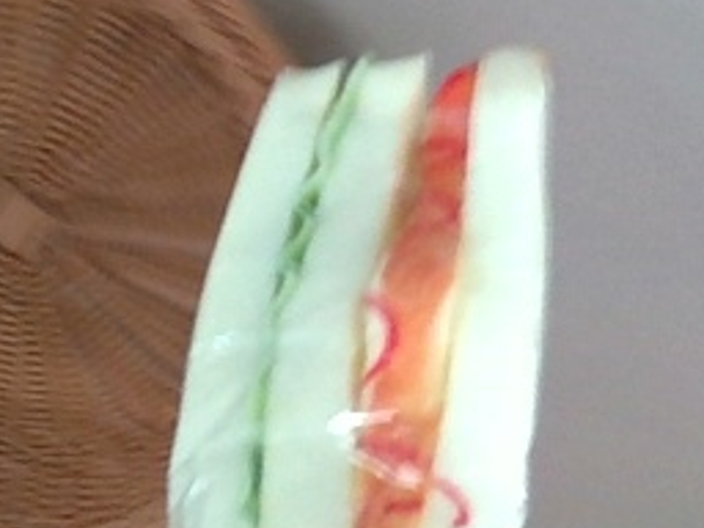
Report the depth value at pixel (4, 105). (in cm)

47

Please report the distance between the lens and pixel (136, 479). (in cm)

48

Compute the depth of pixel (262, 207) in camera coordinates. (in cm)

15

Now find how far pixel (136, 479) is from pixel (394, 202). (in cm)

36

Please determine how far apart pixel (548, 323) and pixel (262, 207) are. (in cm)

33

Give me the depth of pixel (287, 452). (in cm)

13

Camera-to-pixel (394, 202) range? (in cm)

15

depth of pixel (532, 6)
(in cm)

43

